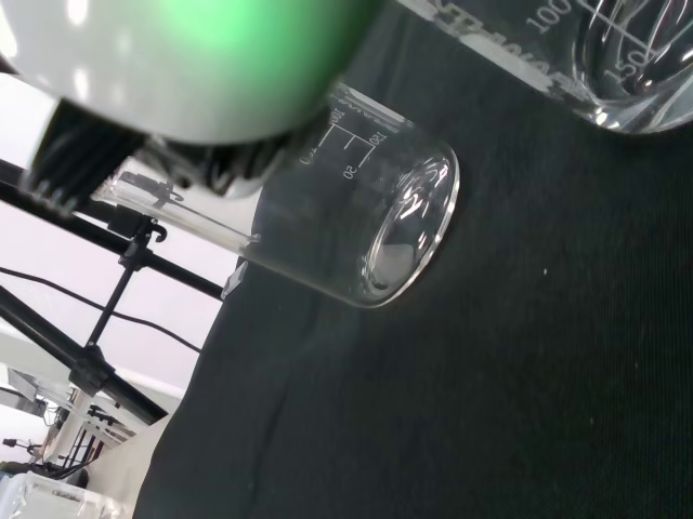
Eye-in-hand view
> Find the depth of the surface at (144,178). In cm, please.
Roughly 18.6 centimetres.
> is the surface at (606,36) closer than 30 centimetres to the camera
Yes.
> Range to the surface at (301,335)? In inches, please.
Roughly 11.2 inches.
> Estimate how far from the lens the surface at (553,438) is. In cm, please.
Roughly 11.8 centimetres.
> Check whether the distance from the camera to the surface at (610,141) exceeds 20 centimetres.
No.
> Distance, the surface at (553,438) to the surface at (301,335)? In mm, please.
Roughly 175 millimetres.
